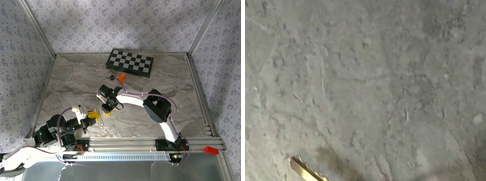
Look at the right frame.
The depth of the point at (x=438, y=158) is 4 inches.
The point at (x=364, y=154) lies at a distance from the point at (x=456, y=15) of about 2 inches.
The point at (x=476, y=36) lies at roughly 4 inches from the camera.
The estimated depth of the point at (x=475, y=31) from the camera is 4 inches.
The image puts the point at (x=364, y=154) at a depth of 4 inches.
The distance from the camera to the point at (x=444, y=4) is 4 inches.
